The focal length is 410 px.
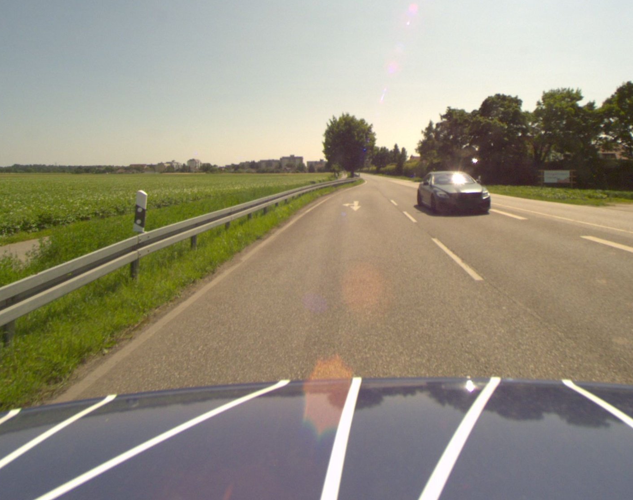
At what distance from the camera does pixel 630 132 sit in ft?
171

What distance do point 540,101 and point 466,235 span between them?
2139 inches

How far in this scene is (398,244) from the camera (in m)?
8.97

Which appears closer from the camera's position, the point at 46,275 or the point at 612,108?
the point at 46,275

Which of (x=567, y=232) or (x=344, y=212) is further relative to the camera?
(x=344, y=212)

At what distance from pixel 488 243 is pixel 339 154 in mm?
58636

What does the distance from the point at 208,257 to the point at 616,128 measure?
5917 centimetres

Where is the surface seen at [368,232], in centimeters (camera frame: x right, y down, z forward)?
(144, -48, 1085)

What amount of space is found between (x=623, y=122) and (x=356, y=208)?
2001 inches

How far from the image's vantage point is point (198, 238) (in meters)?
7.64

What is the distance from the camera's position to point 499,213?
13.7 metres

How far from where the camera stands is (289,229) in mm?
12107

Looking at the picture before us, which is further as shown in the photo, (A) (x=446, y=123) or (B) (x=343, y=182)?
(A) (x=446, y=123)

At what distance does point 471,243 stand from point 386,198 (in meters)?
14.2

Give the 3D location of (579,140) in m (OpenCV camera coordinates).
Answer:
(34.02, -13.69, 47.86)

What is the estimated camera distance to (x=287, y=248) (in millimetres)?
9229

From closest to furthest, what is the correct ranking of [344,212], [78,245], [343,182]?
[78,245], [344,212], [343,182]

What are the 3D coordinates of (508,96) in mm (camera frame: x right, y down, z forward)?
(26697, -20825, 51326)

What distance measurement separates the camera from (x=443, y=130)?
51.4 m

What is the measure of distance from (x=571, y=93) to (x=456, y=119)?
1667cm

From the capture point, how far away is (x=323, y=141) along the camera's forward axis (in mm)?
70625

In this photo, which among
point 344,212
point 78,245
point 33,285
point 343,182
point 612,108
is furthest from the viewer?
point 612,108

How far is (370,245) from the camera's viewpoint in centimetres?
904
